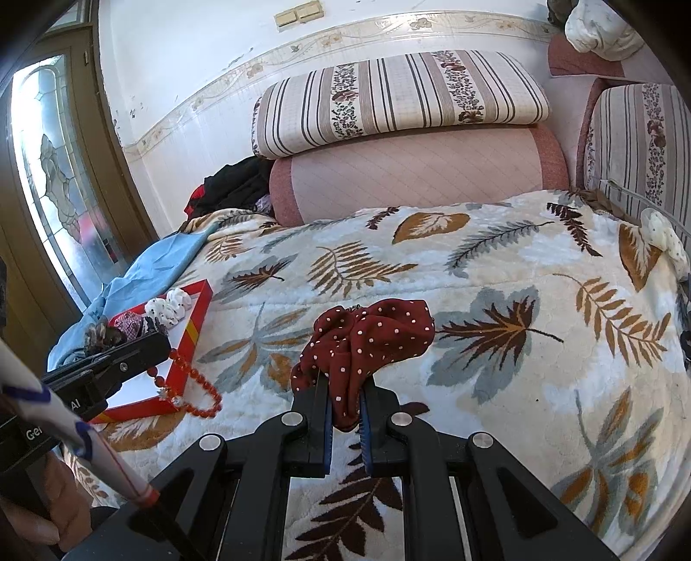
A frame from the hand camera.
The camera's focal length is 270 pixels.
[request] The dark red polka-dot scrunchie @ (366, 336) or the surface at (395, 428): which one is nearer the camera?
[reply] Pretty sure it's the surface at (395, 428).
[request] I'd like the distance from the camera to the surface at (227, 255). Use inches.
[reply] I'd say 23.1 in.
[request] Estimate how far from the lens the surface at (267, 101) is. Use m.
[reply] Its depth is about 0.568 m.
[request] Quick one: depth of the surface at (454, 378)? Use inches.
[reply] Somewhere near 8.1 in.
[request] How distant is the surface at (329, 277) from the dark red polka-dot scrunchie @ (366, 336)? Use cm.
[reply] It comes to 28.1 cm.
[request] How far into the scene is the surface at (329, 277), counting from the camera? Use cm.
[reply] 38.9 cm, roughly.
